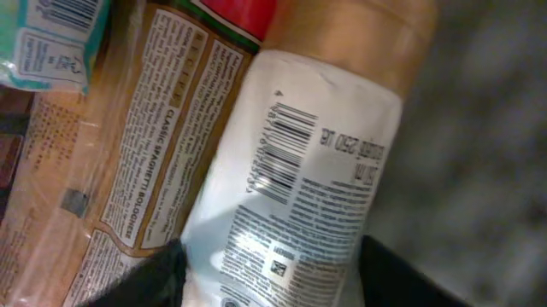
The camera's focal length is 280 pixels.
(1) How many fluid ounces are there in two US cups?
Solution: 16 fluid ounces
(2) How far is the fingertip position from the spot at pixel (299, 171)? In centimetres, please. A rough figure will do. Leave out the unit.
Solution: 4
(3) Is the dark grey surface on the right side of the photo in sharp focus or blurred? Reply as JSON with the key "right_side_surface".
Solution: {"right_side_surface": "blurred"}
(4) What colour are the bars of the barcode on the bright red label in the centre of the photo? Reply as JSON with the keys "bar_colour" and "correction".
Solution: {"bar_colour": "dark grey or black", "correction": "The central label with the barcode is white or pale grey, not bright red."}
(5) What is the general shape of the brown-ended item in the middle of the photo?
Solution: Long and roughly cylindrical
